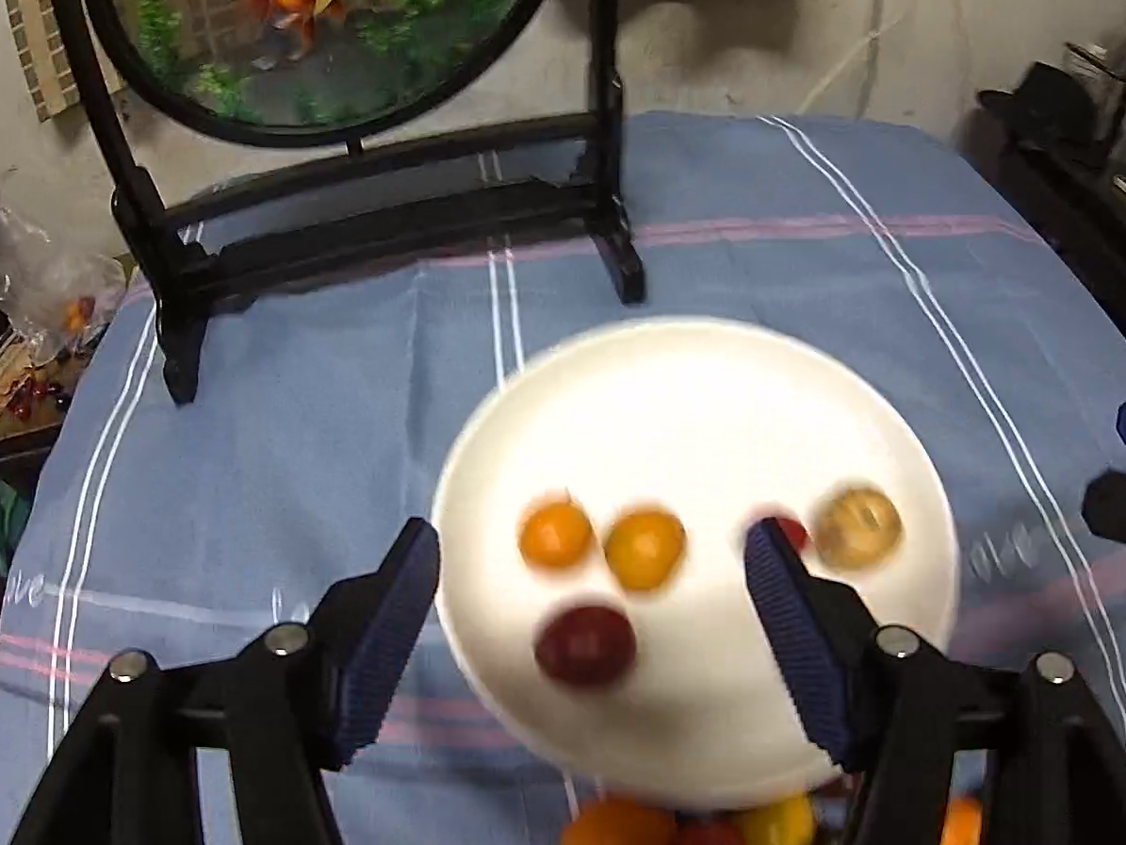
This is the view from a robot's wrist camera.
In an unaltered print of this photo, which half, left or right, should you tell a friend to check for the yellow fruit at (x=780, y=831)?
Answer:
right
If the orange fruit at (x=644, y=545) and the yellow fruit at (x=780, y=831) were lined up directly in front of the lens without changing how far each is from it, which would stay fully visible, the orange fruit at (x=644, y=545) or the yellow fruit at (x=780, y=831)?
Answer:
the yellow fruit
